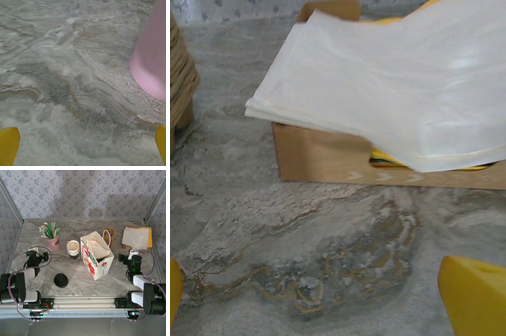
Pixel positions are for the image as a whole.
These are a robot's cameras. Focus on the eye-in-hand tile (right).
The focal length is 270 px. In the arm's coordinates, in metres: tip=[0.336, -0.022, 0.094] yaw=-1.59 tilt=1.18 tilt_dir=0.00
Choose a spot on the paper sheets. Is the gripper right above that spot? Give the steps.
Paper sheets: at (411, 84)
Spot straight below the gripper: (317, 325)
Offset right in the picture ~ 0.082 m
Offset up in the picture ~ 0.158 m
Picture right, in the arm's axes = (cos(yaw), sin(yaw)) = (cos(-1.59), sin(-1.59)) = (-0.019, -1.000)
Picture up, in the arm's axes = (-sin(yaw), cos(yaw)) = (1.000, -0.019)
Move = offset right * picture right + offset up * picture up = 0.082 * (-0.019, -1.000) + 0.158 * (1.000, -0.019) = (0.156, -0.085) m
Goal = tip + move = (0.336, -0.022) + (0.156, -0.085) = (0.492, -0.107) m
Length of the move = sqrt(0.156**2 + (-0.085)**2) = 0.178 m
Lined up (within 0.02 m)? 0.178 >= 0.02, so no
